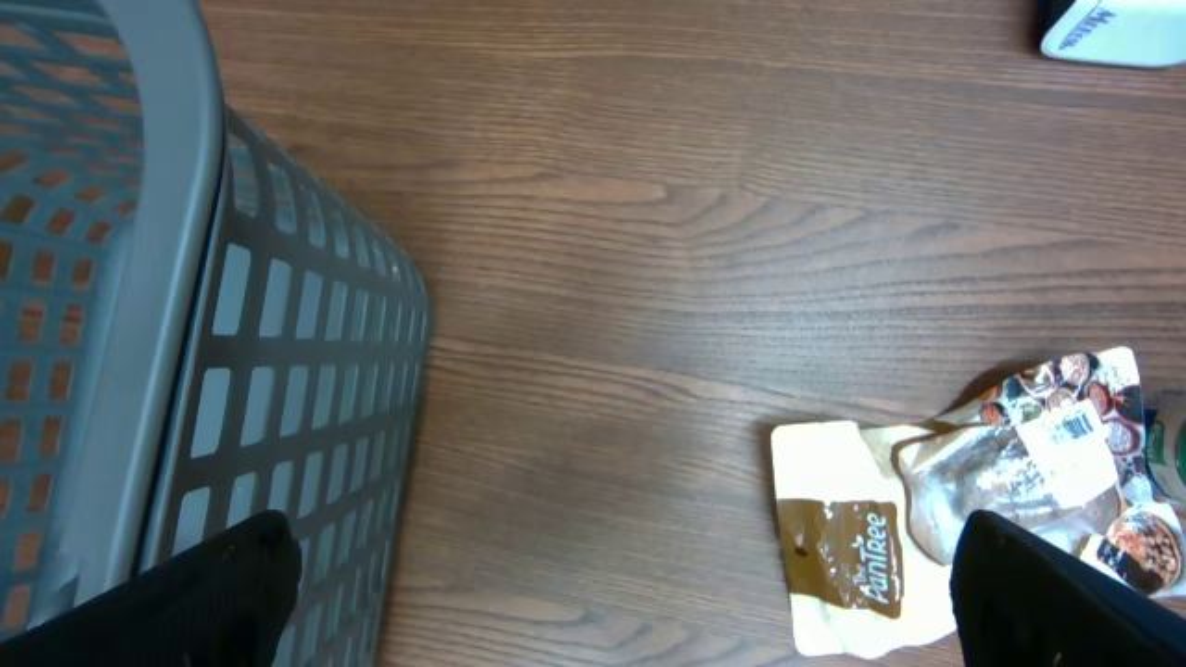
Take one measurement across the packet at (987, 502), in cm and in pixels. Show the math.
Actual size ≈ 19.9 cm
Endpoints: (782, 548), (1144, 468)
Apparent size = √((1144 - 782)² + (548 - 468)²) = 371 px
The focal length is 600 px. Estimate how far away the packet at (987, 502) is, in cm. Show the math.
Depth = focal length × actual size / apparent size = 600 × 19.9 / 371 = 32.2 cm
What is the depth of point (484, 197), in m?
0.415
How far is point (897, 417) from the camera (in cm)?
37.8
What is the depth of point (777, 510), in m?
0.384
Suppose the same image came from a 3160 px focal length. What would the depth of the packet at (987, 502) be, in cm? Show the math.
Depth = focal length × actual size / apparent size = 3160 × 19.9 / 371 = 169.5 cm
